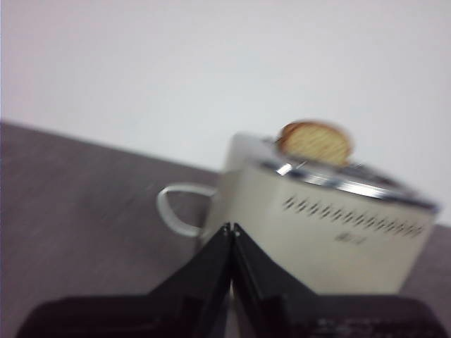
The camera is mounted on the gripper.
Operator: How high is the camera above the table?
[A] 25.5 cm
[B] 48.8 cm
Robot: [A] 25.5 cm
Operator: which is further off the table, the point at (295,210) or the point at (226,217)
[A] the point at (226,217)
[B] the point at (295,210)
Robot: [B] the point at (295,210)
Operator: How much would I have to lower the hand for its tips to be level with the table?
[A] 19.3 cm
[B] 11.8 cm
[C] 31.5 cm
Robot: [A] 19.3 cm
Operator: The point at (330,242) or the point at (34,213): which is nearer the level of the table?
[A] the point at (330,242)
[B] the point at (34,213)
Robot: [B] the point at (34,213)
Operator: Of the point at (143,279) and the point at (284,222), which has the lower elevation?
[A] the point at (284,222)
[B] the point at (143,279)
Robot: [B] the point at (143,279)
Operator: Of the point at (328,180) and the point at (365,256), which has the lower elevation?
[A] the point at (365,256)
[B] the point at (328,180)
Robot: [A] the point at (365,256)
